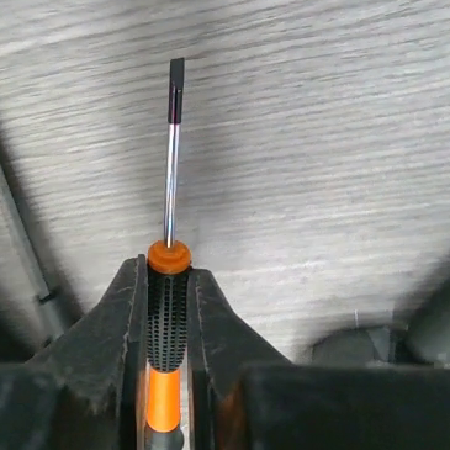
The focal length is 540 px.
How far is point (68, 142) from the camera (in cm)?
15.9
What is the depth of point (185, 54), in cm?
14.1
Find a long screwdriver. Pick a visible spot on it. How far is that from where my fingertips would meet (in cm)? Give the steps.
Where the fingertips would meet: at (169, 278), depth ≈ 14.9 cm
Long screwdriver: at (168, 252), depth ≈ 14.1 cm
Forward = object depth - fingertip depth = 14.1 - 14.9 = -0.8 cm
Right of the fingertips ≈ 0.0 cm
Down from the fingertips ≈ -0.8 cm
Distance = sqrt(forward^2 + right^2 + down^2) = sqrt((-0.8)^2 + 0.0^2 + (-0.8)^2) = 1.1 cm
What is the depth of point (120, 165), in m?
0.161
